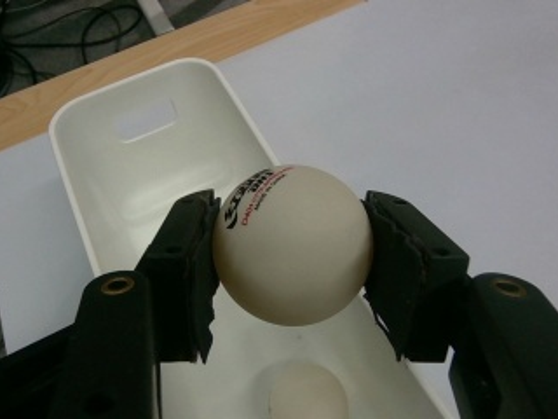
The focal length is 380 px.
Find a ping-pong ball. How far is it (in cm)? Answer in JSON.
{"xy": [292, 229], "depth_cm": 8.2}
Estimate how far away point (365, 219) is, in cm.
9.1
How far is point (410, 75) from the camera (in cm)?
33.2
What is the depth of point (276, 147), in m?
0.304
